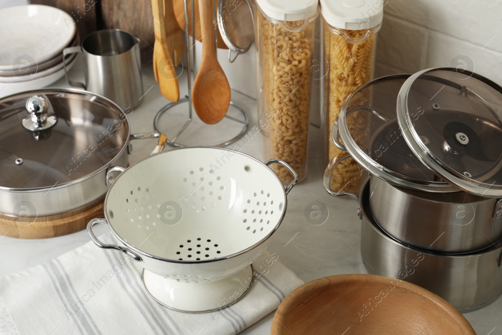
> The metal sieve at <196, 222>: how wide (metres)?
That'd be about 0.219 meters.
